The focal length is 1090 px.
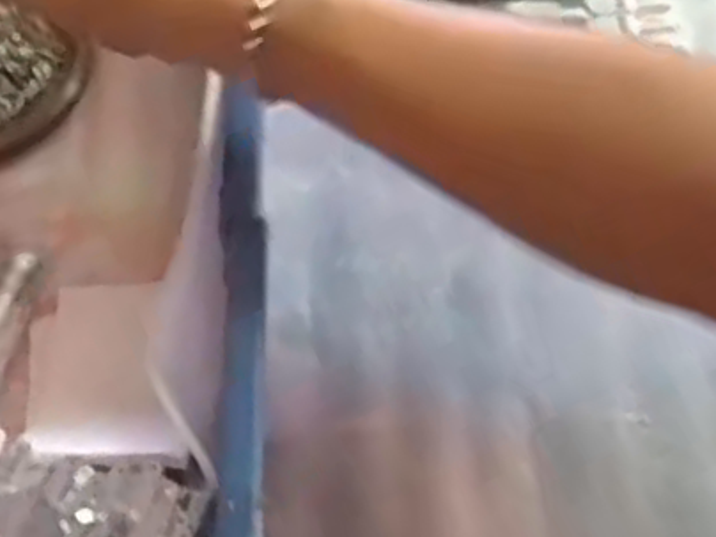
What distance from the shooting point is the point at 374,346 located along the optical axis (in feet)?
1.49

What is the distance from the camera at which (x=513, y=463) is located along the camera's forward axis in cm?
42.4

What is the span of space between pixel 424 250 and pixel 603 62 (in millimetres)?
190

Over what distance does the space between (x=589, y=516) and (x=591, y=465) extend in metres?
0.02

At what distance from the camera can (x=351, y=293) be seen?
18.52 inches

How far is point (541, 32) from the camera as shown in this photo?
0.32 m

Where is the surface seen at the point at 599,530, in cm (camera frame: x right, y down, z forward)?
(9.2, 9.8, 40.8)

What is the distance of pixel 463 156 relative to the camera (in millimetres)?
339

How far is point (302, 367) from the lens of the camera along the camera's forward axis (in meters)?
0.46

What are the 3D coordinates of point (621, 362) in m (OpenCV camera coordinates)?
(0.110, 0.038, 0.444)

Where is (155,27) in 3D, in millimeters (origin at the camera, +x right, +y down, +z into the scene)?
(-66, -80, 364)

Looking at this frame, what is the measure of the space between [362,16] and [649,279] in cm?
11.9

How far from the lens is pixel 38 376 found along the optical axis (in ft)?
1.49

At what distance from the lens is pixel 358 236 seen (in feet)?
1.61

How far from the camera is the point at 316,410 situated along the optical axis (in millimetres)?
442
